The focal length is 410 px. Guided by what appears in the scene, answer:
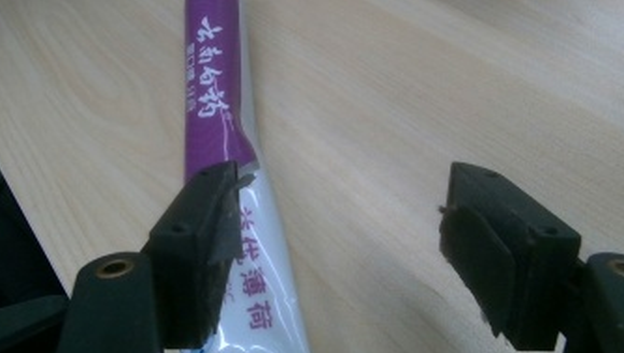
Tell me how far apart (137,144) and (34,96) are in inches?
3.15

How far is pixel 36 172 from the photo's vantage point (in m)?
0.189

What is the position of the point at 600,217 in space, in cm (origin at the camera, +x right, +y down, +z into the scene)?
(10.0, 1.4, 14.1)

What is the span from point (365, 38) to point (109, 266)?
0.168 meters

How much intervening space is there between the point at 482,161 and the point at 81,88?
0.665 feet

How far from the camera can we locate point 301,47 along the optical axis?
203 mm

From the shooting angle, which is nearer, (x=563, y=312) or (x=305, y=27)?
(x=563, y=312)

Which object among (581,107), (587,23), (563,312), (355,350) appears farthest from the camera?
(587,23)

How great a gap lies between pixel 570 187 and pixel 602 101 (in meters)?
0.044

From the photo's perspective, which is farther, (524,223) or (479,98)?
(479,98)

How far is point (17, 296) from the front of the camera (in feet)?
0.825

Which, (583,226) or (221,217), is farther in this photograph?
(583,226)

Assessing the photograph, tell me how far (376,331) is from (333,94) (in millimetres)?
103

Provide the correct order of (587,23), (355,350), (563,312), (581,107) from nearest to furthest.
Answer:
(563,312)
(355,350)
(581,107)
(587,23)

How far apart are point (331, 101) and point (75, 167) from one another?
0.123 metres

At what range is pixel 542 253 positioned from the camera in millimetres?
67

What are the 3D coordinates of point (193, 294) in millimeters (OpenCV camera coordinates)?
(-21, 21, 71)

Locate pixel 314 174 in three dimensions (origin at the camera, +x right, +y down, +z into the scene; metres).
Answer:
(0.001, -0.001, 0.166)

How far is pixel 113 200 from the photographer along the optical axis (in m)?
0.175

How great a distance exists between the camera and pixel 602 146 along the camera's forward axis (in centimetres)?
15.4

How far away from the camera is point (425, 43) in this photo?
19.2 cm

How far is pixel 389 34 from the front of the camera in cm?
19.9

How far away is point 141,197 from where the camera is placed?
0.569ft
